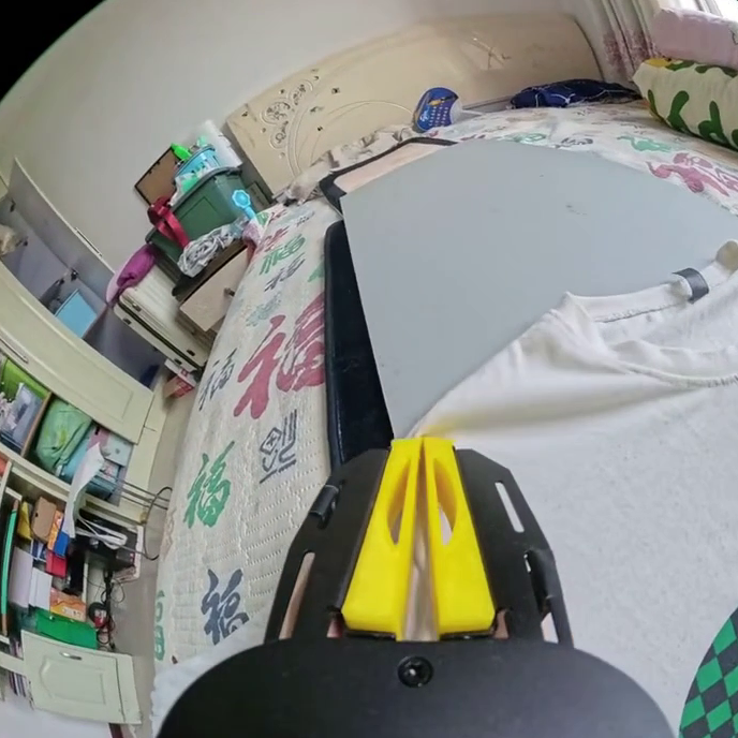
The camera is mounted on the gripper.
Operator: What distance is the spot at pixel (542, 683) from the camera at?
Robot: 1.0 inches
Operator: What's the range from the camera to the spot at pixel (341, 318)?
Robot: 16.2 inches
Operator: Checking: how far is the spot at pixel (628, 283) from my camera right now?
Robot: 8.2 inches
